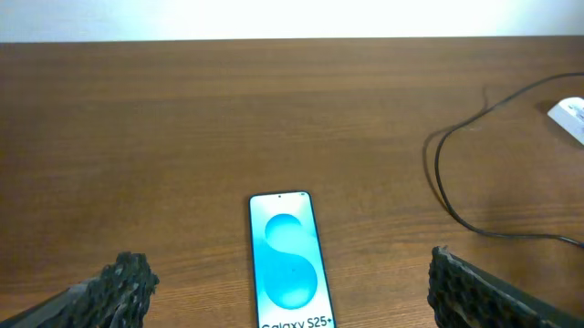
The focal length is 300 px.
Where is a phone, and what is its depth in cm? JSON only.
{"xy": [293, 296], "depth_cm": 29.6}
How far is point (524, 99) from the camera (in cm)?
52.0
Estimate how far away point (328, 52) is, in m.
0.548
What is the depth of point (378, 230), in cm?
35.5
